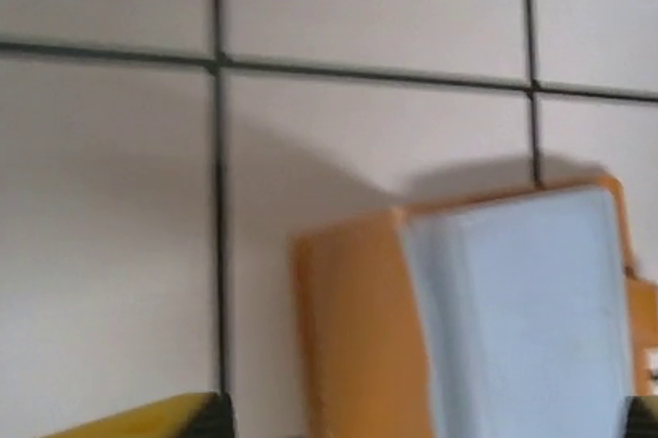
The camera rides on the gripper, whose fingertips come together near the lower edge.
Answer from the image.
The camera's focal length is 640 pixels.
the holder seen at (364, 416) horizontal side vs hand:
left
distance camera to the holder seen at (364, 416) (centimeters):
16
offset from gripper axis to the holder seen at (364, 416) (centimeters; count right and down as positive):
-1, 5
